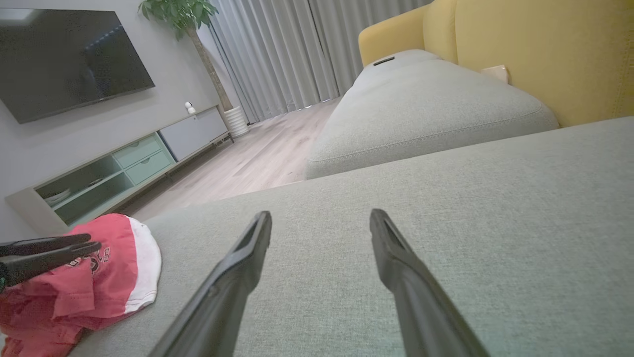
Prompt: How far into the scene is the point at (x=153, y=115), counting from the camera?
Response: 2.517m

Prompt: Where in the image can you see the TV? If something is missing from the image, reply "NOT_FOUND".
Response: (x=70, y=54)

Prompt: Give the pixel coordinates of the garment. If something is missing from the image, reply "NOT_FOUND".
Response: (x=109, y=283)

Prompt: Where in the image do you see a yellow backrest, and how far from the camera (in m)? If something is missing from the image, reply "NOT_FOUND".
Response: (x=544, y=49), 0.497m

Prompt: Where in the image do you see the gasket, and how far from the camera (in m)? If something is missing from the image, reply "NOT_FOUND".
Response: NOT_FOUND

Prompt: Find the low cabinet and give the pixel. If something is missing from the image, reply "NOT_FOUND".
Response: (x=124, y=168)

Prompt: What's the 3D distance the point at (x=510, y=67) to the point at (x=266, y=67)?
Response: 3.555m

